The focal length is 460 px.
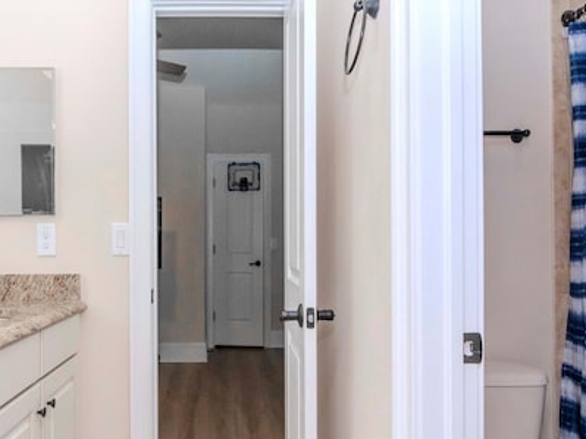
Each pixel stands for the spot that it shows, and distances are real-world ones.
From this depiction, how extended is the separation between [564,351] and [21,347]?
70.9 inches

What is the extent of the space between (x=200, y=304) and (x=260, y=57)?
2.68 metres

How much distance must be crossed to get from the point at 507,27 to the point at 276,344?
4.15 metres

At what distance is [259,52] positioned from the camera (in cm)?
507

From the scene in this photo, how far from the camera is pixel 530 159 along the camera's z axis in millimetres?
1801

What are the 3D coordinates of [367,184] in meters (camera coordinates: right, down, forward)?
(0.19, -0.09, 1.21)

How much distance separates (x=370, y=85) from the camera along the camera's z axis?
121 centimetres

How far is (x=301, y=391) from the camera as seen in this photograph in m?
1.35

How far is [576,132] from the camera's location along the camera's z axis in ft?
5.63

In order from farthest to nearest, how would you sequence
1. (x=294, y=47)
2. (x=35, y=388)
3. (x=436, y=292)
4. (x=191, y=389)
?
(x=191, y=389), (x=294, y=47), (x=35, y=388), (x=436, y=292)

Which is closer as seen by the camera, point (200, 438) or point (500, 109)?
point (500, 109)

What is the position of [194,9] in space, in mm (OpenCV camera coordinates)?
(-407, -845, 1921)

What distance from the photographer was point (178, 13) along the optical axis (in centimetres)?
194

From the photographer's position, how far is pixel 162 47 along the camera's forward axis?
4164 mm

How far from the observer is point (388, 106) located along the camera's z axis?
41.8 inches

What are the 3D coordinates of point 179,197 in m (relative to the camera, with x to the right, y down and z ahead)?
(-1.17, -0.22, 4.65)

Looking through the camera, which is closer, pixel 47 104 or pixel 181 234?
pixel 47 104

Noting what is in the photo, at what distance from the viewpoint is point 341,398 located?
4.66 ft

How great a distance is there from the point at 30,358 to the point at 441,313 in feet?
3.77

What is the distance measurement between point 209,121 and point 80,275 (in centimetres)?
379

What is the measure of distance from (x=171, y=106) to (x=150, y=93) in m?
2.98

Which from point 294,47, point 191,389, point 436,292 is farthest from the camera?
point 191,389

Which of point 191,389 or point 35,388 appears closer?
point 35,388
